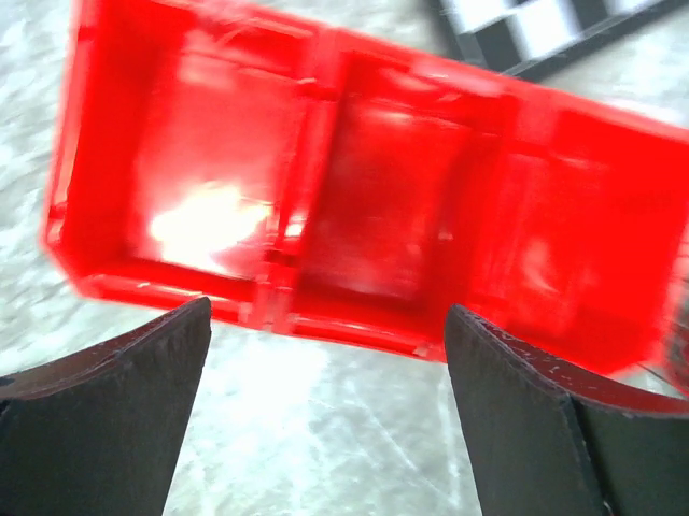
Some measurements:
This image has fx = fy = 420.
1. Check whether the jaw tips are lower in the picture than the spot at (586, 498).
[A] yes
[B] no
B
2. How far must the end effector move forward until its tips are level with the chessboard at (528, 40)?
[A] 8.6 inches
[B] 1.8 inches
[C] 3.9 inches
A
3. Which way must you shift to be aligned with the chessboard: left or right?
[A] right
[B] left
A
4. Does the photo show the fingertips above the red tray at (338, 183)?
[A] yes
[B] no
B
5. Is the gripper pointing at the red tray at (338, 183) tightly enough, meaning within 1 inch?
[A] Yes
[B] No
B
